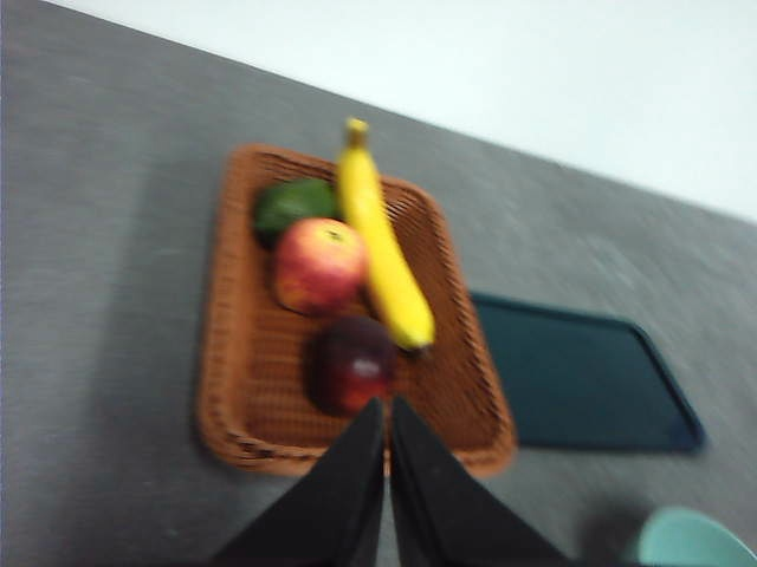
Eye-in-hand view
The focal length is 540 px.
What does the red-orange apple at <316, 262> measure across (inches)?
Around 2.6in

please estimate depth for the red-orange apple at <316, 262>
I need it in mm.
Around 371mm

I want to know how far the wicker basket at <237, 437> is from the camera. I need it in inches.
Around 10.7in

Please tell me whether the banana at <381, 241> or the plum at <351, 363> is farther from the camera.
The banana

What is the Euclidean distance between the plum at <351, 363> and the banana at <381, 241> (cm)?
Around 13.8cm

